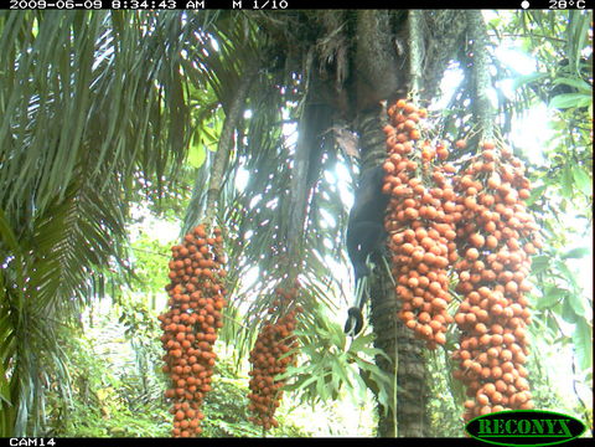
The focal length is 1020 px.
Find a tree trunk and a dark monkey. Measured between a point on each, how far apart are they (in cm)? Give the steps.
Tree trunk: pixel (393, 324), depth ~ 405.4 cm
Dark monkey: pixel (365, 236), depth ~ 413.2 cm
Gap in the image plane ~ 36.4 cm
Depth gap = 413.2 - 405.4 = 7.8 cm
Straight-line distance = sqrt(gap in the image plane**2 + depth gap**2) = sqrt(36.4**2 + 7.8**2) = 37.2 cm
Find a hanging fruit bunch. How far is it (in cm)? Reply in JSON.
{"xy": [493, 281], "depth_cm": 354.2}
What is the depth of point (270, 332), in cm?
452.0
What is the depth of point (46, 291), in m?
5.61
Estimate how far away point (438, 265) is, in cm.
359.0
